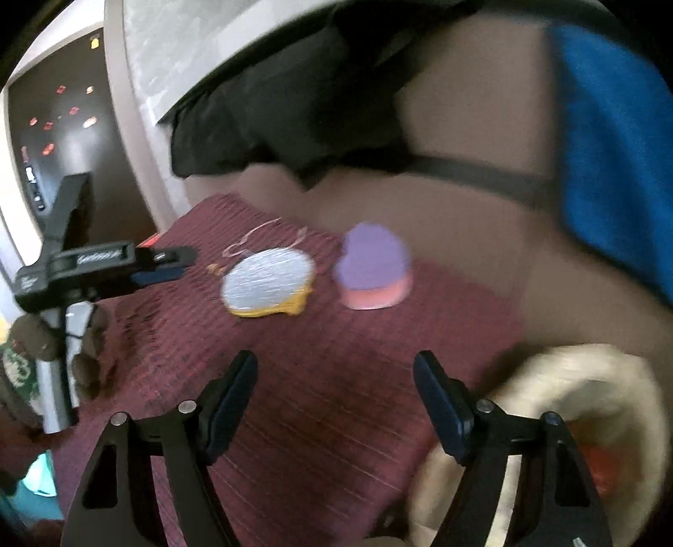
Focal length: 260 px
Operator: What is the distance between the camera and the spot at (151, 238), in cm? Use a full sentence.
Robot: From the lens, the spot at (151, 238) is about 175.4 cm away.
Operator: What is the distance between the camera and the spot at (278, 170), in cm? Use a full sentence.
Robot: From the lens, the spot at (278, 170) is about 34.3 cm away.
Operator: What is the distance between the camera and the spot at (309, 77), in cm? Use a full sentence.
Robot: From the lens, the spot at (309, 77) is about 16.6 cm away.
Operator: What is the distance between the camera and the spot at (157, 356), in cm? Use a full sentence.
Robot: From the lens, the spot at (157, 356) is about 22.4 cm away.
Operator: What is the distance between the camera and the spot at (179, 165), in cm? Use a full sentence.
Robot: From the lens, the spot at (179, 165) is about 45.9 cm away.
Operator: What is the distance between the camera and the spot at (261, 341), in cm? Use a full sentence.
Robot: From the lens, the spot at (261, 341) is about 22.6 cm away.
